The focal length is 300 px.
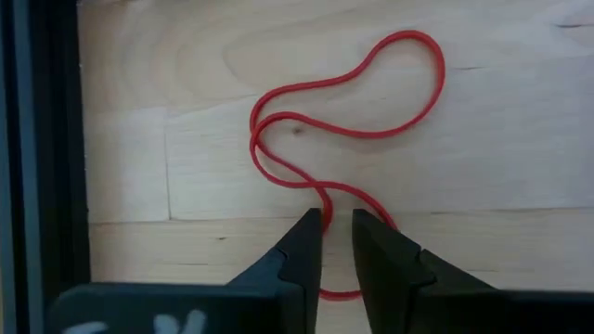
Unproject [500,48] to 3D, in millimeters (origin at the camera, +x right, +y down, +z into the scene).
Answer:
(62, -38, 92)

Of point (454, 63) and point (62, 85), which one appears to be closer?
point (454, 63)

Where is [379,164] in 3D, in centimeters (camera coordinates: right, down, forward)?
(2.6, -0.2, 10.0)

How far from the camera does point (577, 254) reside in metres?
0.090

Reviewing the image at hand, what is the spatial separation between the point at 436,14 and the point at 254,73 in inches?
2.48

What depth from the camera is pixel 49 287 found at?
11.1 centimetres

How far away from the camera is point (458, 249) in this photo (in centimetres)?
9.6

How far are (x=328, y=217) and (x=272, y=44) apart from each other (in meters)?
0.063

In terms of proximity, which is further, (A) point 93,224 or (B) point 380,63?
(A) point 93,224

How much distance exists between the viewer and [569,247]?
9.0 centimetres

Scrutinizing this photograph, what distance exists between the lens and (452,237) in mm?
96

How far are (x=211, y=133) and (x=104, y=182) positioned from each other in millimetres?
50

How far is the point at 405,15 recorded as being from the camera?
0.320 ft

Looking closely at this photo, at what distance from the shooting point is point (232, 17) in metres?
0.108

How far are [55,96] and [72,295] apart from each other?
11.6 centimetres

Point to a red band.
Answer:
(348,130)

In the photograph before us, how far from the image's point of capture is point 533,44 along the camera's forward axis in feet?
0.297
